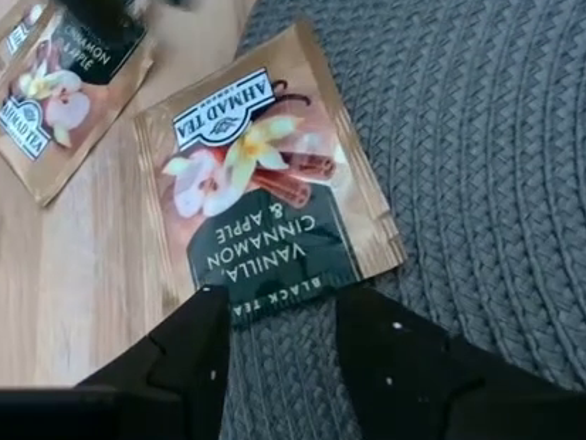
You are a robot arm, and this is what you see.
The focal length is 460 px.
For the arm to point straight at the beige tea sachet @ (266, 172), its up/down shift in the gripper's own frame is 2.3 centimeters up.
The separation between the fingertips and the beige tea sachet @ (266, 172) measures 3.5 centimeters.
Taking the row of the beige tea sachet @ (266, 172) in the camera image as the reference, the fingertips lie below it.
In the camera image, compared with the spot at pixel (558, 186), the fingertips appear lower.
